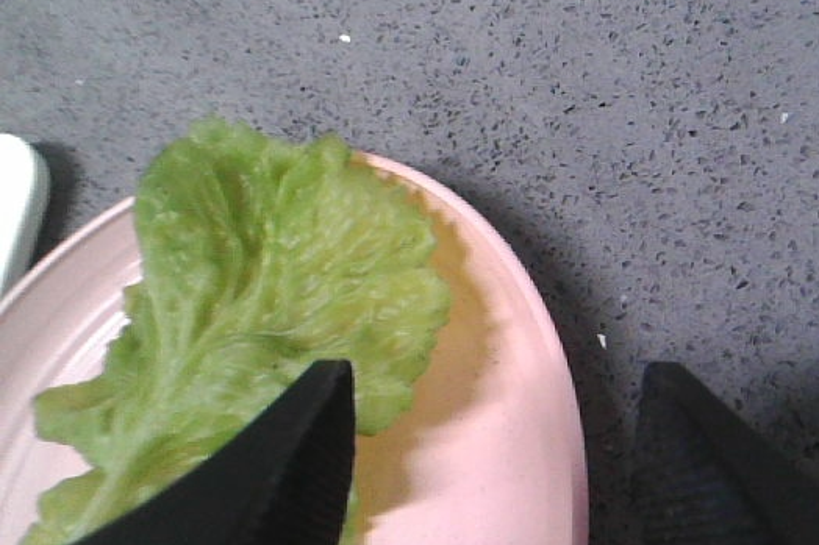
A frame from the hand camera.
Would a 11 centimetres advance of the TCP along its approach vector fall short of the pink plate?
no
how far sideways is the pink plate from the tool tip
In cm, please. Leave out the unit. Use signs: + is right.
-0.5
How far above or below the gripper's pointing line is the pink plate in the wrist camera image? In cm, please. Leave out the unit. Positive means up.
-5.2
